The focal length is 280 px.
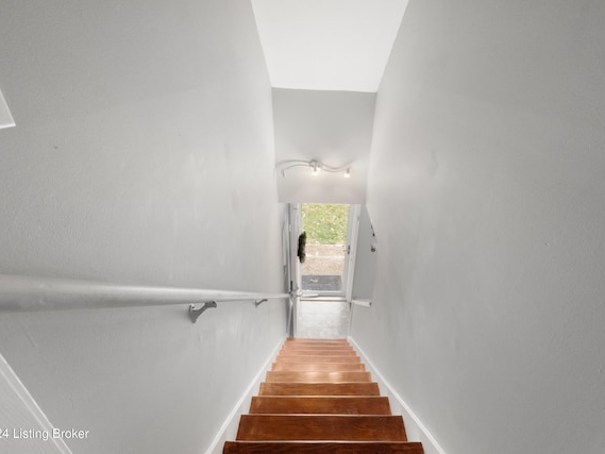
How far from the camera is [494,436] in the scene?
87 centimetres

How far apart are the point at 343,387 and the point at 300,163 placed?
8.14ft

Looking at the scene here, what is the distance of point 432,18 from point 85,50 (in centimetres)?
165

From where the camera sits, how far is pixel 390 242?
2.29m

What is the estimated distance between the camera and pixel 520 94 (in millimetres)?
761

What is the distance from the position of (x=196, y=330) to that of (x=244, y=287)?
766mm

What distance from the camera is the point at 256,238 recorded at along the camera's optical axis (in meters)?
2.32

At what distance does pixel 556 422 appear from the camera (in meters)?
0.65

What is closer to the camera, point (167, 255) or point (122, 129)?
point (122, 129)

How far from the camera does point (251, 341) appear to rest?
6.58 feet

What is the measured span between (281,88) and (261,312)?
235cm

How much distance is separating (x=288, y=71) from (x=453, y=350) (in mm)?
2768

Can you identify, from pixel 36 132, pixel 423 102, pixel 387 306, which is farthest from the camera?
pixel 387 306

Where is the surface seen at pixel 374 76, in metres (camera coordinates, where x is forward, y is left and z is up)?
(2.81, -0.73, 1.51)

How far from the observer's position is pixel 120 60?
652 mm

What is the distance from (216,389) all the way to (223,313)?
0.33 metres

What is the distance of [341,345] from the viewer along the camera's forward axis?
4.24m

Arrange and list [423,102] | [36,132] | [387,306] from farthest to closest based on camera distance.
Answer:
[387,306] > [423,102] > [36,132]

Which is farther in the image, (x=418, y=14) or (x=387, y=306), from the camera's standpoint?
(x=387, y=306)

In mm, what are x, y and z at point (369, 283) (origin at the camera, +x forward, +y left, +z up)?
(4342, -1040, -871)

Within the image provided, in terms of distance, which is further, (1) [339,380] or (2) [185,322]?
(1) [339,380]

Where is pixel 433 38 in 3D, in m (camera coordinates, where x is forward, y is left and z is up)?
(1.46, -0.69, 0.98)

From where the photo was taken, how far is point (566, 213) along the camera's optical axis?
2.02 ft
